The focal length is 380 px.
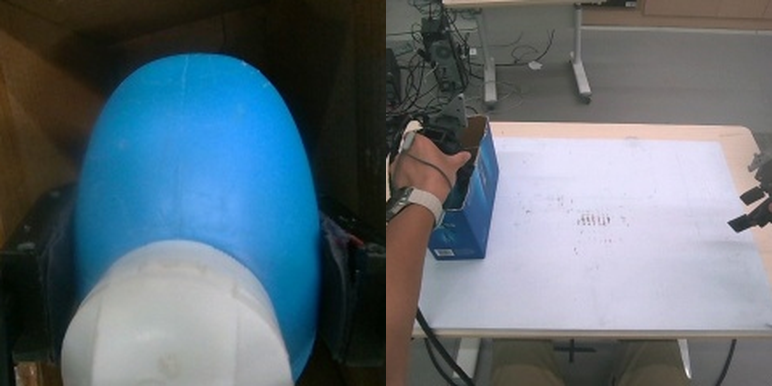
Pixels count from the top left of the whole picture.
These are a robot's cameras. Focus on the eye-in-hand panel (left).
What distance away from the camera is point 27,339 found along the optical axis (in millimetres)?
69

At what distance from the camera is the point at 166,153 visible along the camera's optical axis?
7.8 centimetres

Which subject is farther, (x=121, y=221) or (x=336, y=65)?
(x=336, y=65)

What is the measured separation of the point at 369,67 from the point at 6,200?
9.2cm

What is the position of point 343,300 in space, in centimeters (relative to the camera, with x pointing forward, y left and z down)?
(7.6, -2.8, 2.0)

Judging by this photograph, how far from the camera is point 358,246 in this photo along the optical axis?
73 millimetres

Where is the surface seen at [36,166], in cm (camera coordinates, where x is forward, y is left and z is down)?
(11.1, 4.8, -0.8)

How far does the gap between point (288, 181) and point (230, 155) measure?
1.4 cm

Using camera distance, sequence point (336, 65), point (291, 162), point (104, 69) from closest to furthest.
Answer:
point (291, 162)
point (336, 65)
point (104, 69)

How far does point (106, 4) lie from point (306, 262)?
0.116 m

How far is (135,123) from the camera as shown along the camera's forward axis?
82mm

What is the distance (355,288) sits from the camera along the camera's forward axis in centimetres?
7.3

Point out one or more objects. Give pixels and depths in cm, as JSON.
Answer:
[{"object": "blue bottle", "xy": [195, 178], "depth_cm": 7.6}]

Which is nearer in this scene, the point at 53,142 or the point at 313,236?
the point at 313,236

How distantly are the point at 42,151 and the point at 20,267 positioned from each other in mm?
61

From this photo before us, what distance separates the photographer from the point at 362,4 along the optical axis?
0.308ft

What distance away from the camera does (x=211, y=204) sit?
7.4cm

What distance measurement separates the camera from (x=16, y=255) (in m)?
0.064
